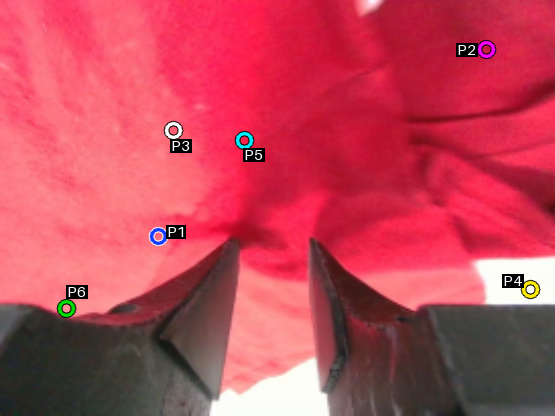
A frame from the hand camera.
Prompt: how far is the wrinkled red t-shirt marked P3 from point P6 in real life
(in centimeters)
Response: 13.7

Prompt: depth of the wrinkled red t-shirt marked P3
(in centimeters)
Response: 12.1

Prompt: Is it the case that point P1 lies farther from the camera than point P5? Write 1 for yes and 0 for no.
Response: 1

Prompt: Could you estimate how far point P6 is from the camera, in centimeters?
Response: 18.9

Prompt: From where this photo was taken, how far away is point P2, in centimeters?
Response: 10.5

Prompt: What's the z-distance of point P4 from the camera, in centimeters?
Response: 19.1

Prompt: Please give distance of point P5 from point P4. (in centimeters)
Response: 18.2

